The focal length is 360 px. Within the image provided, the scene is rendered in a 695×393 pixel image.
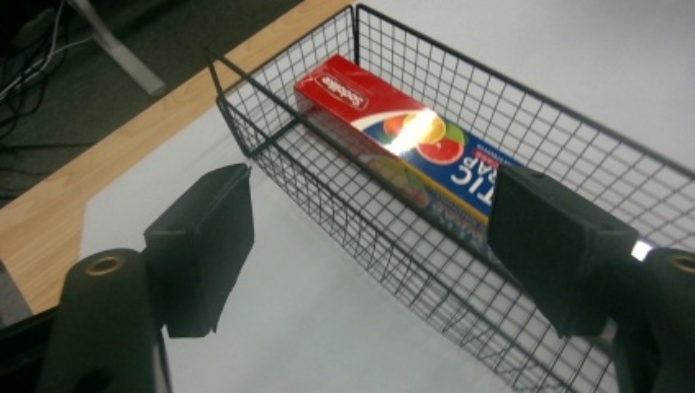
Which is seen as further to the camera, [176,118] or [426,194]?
[176,118]

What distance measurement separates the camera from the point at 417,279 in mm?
261

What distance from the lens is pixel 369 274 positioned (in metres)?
0.265

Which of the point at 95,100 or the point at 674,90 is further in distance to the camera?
the point at 95,100

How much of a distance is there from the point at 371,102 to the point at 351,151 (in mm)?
43

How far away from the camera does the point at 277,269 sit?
27.1 cm

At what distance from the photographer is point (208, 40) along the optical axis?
1464mm

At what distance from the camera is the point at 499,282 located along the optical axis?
255 mm

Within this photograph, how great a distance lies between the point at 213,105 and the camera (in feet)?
1.262

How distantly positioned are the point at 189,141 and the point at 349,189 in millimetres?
163

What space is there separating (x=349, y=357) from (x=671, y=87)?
0.384 metres

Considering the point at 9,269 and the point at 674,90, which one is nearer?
the point at 9,269

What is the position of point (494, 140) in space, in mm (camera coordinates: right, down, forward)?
(131, -51, 317)

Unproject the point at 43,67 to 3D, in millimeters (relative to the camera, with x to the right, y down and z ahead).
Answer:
(-1241, -526, 1440)

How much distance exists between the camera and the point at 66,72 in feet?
4.692

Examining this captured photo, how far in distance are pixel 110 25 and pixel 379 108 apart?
1.804 m

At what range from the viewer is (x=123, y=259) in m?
0.069

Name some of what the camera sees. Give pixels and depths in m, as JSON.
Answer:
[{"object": "box", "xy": [394, 135], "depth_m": 0.256}]
